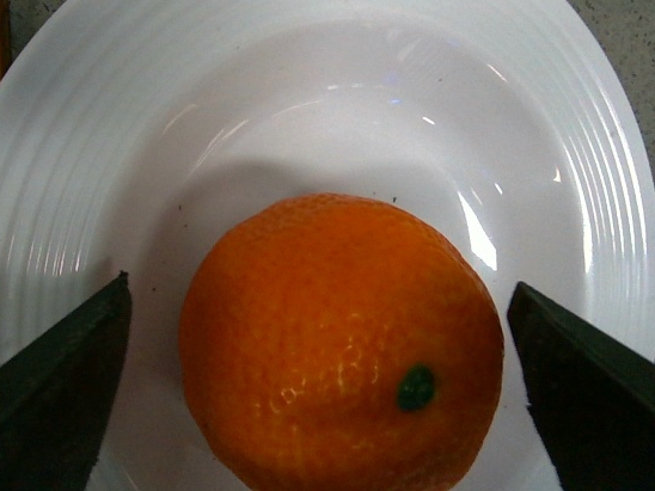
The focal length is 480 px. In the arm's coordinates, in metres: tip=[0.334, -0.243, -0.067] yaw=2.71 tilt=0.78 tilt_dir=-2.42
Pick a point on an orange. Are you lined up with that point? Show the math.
Orange: pixel (338, 342)
Going straight down, the gripper lands at: (320, 297)
Gap right in the picture ≈ -0.006 m (measured in the arm's xy plane; from this camera angle, the point appears right of the landing spot)
Gap up in the picture ≈ -0.007 m
Picture right, in the arm's axes = (cos(yaw), sin(yaw)) = (cos(2.71), sin(2.71)) = (-0.908, 0.418)
Picture up, in the arm's axes = (-sin(yaw), cos(yaw)) = (-0.418, -0.908)
Move = gap right × picture right + gap up × picture up = -0.006 × (-0.908, 0.418) + (-0.007) × (-0.418, -0.908) = (0.008, 0.004) m
New position = tip + move = (0.334, -0.243) + (0.008, 0.004) = (0.342, -0.239) m
Distance to move = √(0.008² + 0.004²) = 0.009 m
Lined up (within 0.02 m)? 0.009 < 0.02, so yes
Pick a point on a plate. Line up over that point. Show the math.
Plate: pixel (44, 155)
Going straight down, the gripper lands at: (320, 297)
Gap right in the picture ≈ -0.057 m
Gap up in the picture ≈ 0.028 m
Picture right, in the arm's axes = (cos(yaw), sin(yaw)) = (cos(2.71), sin(2.71)) = (-0.908, 0.418)
Picture up, in the arm's axes = (-sin(yaw), cos(yaw)) = (-0.418, -0.908)
Move = gap right × picture right + gap up × picture up = -0.057 × (-0.908, 0.418) + 0.028 × (-0.418, -0.908) = (0.040, -0.049) m
New position = tip + move = (0.334, -0.243) + (0.040, -0.049) = (0.374, -0.292) m
Distance to move = √(0.040² + (-0.049)²) = 0.063 m
Already lined up (within 0.02 m)? 0.063 ≥ 0.02, so no
